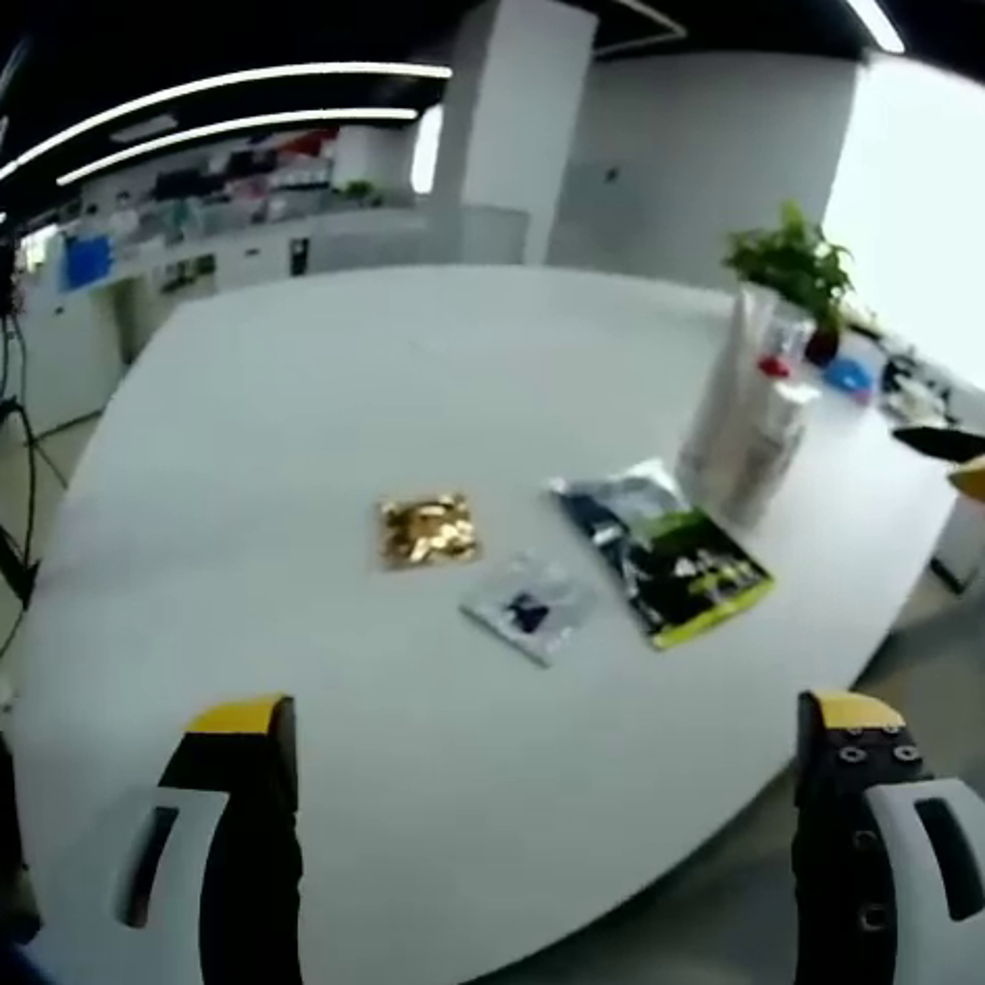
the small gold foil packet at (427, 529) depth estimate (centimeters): 29.5
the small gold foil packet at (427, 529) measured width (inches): 2.5
